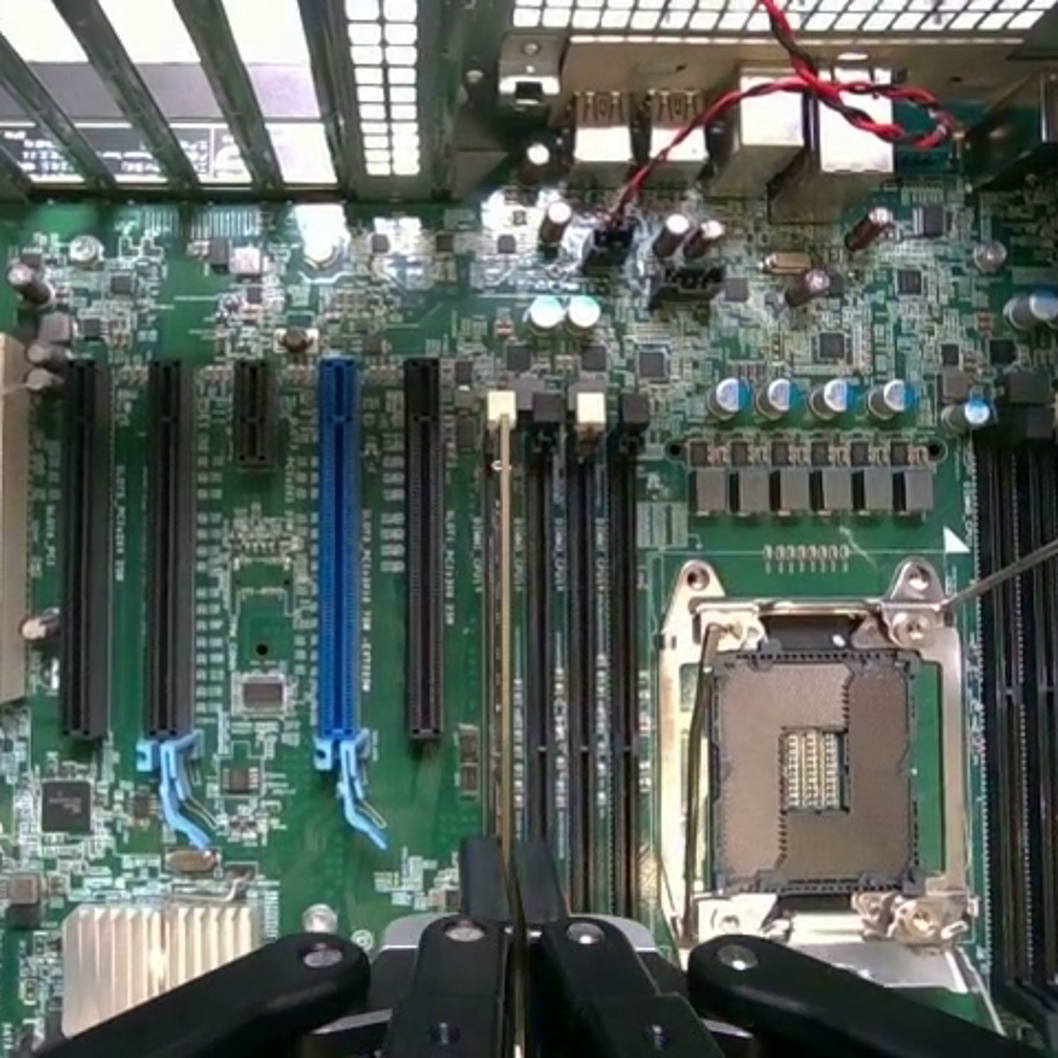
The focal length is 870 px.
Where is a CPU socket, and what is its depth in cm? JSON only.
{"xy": [810, 763], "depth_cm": 21.4}
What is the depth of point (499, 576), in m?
0.21
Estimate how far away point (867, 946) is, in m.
0.21
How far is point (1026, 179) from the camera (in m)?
0.22
